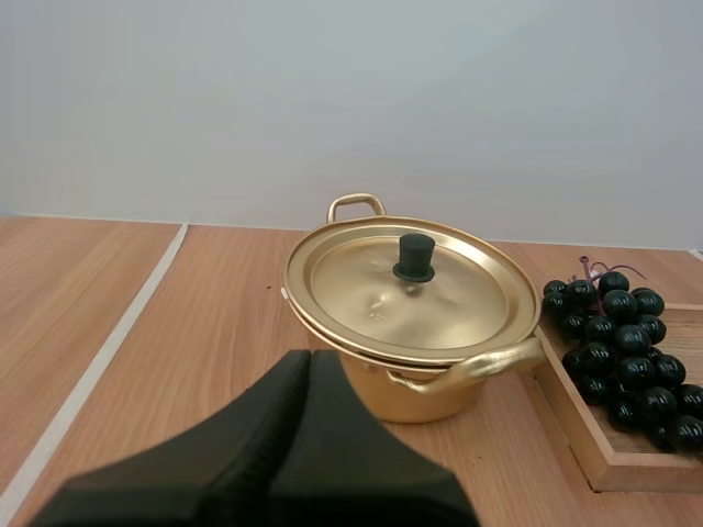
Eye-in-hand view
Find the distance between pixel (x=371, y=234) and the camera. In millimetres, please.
Approx. 349 millimetres
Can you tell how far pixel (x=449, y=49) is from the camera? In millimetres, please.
Approx. 407 millimetres
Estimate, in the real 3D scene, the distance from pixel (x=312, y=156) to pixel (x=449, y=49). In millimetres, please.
Approx. 171 millimetres
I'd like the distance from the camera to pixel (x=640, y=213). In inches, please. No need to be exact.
Approx. 20 inches
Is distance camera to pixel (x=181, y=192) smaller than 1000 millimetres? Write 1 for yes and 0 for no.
1
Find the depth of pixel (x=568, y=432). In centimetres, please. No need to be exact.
Approx. 27 centimetres
